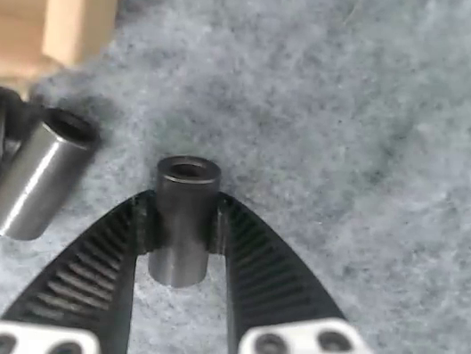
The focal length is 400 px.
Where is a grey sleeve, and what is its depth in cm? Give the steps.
Pixel: (39, 179)
Endpoints: (0, 234), (80, 118)
Apparent size = √((80 − 0)² + (234 − 118)²) = 141 px
Actual size ≈ 3.7 cm
Depth = focal length × actual size ÷ apparent size = 400 × 3.7 ÷ 141 = 10.5 cm
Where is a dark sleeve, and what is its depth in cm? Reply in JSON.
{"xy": [182, 215], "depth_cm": 10.9}
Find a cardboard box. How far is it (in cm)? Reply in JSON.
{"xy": [79, 3], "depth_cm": 6.3}
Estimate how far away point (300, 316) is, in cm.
8.1
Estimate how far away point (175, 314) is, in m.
0.136
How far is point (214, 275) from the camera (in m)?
0.131
